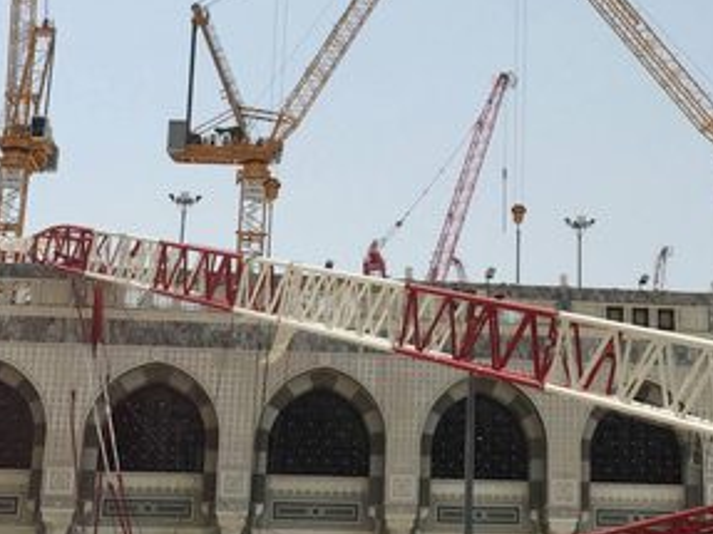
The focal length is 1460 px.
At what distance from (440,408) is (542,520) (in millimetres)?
6013

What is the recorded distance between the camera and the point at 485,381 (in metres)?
59.1

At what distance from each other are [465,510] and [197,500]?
1069 cm

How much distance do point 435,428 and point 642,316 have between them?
985cm

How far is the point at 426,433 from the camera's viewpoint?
5800 cm

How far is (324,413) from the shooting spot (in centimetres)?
5938

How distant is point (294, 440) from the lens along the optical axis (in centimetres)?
5924

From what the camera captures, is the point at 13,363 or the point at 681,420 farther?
the point at 13,363

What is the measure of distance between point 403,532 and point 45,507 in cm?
1331

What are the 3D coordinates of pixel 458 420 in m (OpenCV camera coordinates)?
(4.15, 6.26, 59.44)

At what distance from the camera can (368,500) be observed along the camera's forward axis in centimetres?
5811

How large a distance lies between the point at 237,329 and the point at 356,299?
12720 mm

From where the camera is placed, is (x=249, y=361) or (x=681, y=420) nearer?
(x=681, y=420)

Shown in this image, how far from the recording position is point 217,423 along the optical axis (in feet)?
192

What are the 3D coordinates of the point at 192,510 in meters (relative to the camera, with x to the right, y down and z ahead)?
(-6.23, 9.45, 58.32)

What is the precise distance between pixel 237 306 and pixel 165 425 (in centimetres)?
908

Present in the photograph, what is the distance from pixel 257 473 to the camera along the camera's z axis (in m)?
57.9

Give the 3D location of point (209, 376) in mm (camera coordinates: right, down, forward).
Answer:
(-5616, 4289, 58799)

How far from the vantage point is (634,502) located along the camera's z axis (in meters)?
57.7

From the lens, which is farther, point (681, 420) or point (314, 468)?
point (314, 468)

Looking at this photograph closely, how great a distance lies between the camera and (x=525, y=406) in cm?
5864
